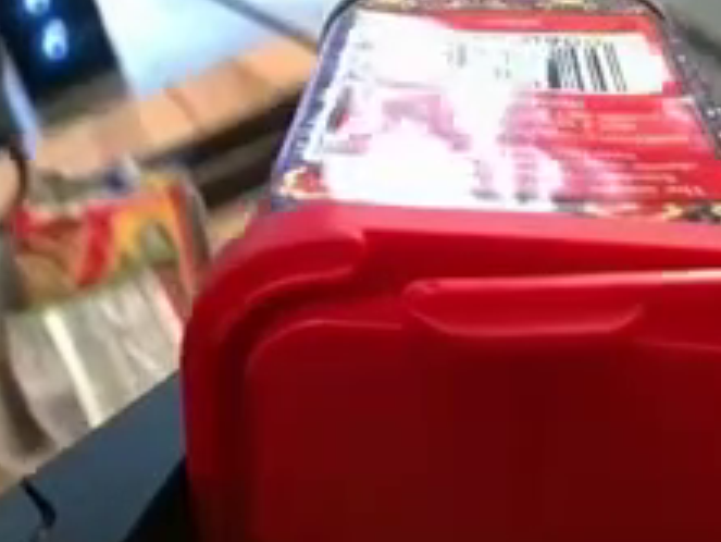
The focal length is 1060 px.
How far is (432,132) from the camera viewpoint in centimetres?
8.8

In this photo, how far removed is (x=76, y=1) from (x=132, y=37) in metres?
0.250

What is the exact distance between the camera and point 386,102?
0.094m

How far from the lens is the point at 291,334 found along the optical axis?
0.071 meters

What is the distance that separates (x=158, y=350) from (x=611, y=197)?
0.515 metres

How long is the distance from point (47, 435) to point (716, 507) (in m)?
0.537

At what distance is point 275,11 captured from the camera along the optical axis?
8.694 ft

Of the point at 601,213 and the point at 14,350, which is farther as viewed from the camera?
the point at 14,350

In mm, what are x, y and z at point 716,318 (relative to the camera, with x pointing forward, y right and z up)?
(70, 24, -3)

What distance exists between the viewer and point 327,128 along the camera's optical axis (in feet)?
0.292

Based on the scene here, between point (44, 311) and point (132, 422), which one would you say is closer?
point (132, 422)

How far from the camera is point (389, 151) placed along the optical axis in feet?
0.277

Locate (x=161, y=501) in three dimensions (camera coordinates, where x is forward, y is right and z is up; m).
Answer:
(0.074, -0.014, -0.016)

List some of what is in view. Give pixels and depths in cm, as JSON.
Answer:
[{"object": "tin", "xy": [523, 406], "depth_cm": 7.3}]

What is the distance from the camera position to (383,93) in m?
0.096

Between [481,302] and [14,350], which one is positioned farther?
[14,350]

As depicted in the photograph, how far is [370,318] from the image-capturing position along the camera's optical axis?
0.071 m
